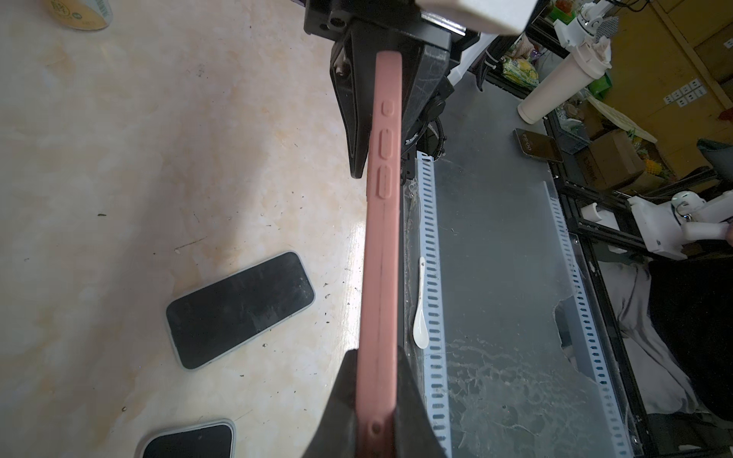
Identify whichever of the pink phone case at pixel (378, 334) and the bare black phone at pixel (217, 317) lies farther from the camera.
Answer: The bare black phone.
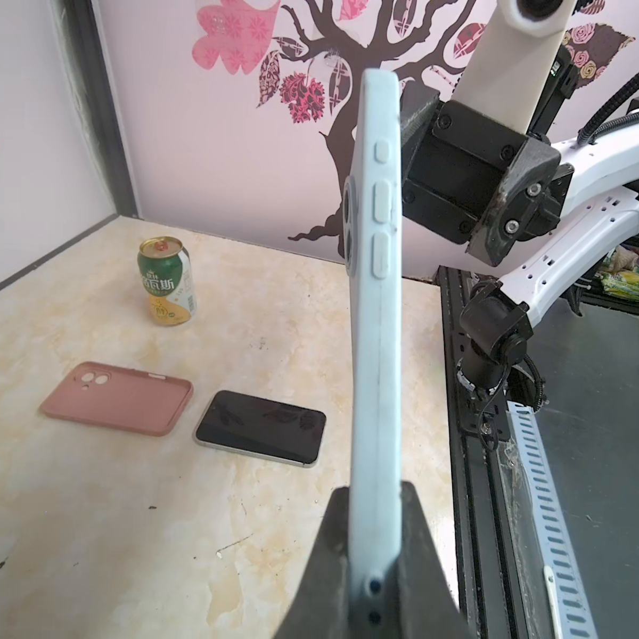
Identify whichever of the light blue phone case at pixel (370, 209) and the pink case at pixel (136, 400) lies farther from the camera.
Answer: The pink case.
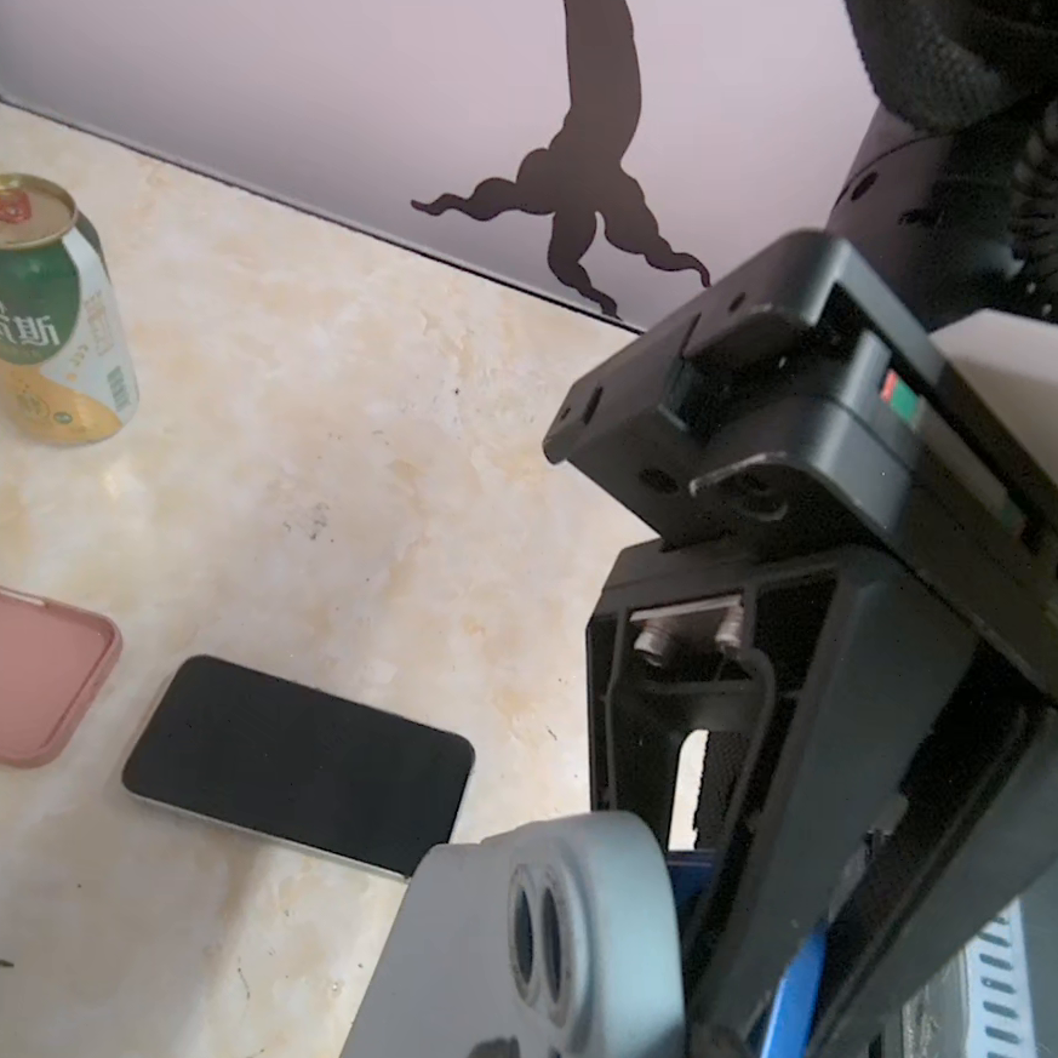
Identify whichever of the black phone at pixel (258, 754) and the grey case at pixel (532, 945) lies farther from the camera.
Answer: The black phone.
